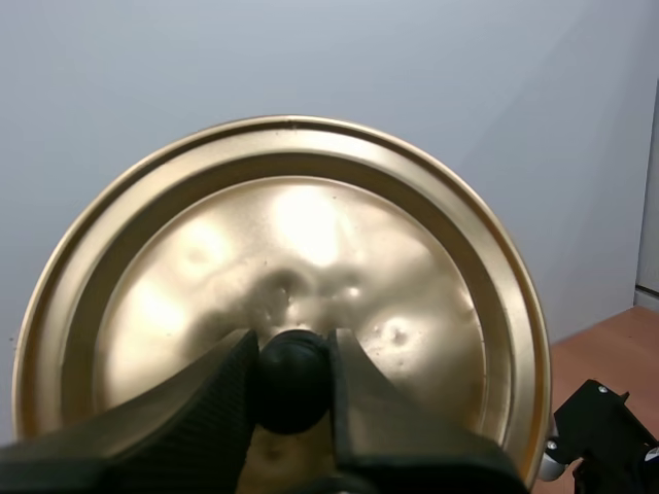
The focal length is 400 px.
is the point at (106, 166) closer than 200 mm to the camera No.
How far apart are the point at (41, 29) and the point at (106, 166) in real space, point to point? 115 mm.
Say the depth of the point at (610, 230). 661 mm.
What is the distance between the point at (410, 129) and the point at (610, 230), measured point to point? 427 mm.
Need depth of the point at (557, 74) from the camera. 527 mm.
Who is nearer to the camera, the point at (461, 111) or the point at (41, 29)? The point at (41, 29).
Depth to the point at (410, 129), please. 476 mm.
